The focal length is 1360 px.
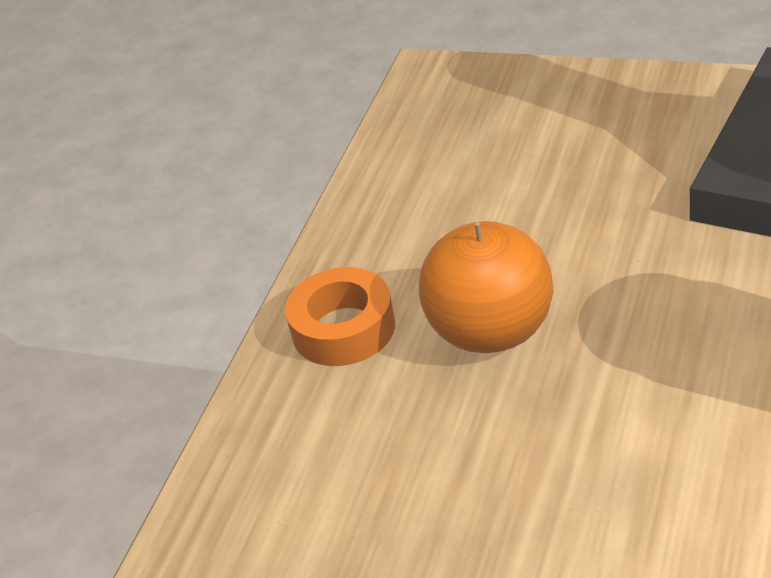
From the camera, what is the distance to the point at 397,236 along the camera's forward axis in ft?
2.50

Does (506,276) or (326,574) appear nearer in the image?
(326,574)

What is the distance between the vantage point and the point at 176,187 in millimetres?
2283

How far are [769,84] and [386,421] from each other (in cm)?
30.9

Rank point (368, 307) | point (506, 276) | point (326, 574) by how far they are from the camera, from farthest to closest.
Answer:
point (368, 307)
point (506, 276)
point (326, 574)

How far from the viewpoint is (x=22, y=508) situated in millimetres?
1792

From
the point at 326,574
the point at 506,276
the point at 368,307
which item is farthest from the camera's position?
the point at 368,307

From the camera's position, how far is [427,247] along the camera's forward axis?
75.2 cm

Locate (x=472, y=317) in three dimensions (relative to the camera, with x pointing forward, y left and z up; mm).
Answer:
(646, -41, -14)

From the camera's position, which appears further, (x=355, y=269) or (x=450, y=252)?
(x=355, y=269)

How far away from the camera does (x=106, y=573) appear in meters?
1.69

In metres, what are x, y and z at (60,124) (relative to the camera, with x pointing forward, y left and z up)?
(2.482, 0.595, 0.301)

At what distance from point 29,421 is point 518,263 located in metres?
1.40

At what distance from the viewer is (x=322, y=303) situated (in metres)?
0.72

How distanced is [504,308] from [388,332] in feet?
0.26

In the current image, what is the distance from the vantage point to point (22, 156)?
242.0cm

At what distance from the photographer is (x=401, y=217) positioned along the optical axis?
77.6 centimetres

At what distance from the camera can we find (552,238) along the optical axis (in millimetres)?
742

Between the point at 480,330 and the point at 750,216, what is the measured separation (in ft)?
0.56

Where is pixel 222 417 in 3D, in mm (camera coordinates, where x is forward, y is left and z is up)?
(677, 81, -64)

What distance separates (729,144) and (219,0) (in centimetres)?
212.8

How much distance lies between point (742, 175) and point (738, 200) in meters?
0.02
